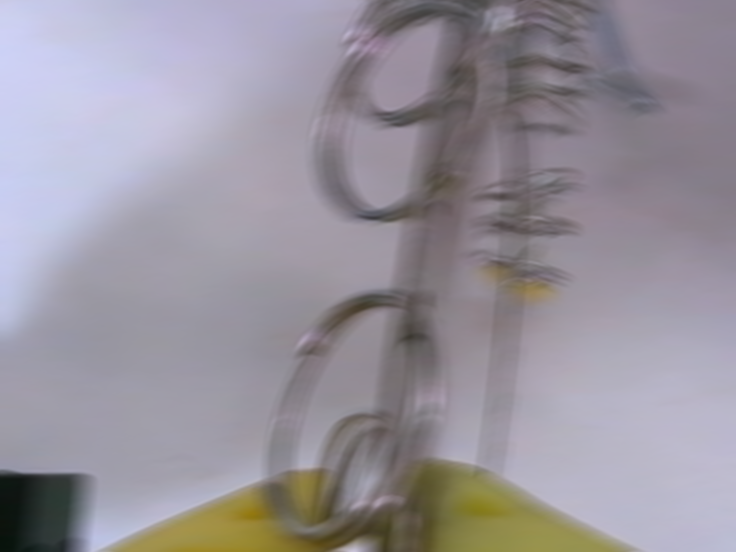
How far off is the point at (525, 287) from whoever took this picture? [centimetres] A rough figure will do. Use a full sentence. The point at (525, 287) has a depth from the camera of 28 cm.
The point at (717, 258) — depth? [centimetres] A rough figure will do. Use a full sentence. Along the camera's viewing axis, the point at (717, 258) is 27 cm out.
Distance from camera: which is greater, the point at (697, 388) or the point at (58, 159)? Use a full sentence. Out of the point at (697, 388) and the point at (58, 159), the one further from the camera is the point at (58, 159).
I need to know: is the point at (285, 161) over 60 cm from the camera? No.
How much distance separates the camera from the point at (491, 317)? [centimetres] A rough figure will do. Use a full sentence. Seen from the camera, the point at (491, 317) lies at a depth of 29 cm.
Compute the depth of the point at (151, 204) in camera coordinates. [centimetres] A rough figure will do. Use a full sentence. The picture puts the point at (151, 204) at a depth of 33 cm.
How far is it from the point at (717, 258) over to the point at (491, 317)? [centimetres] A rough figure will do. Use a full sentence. The distance of the point at (717, 258) from the point at (491, 317) is about 8 cm.
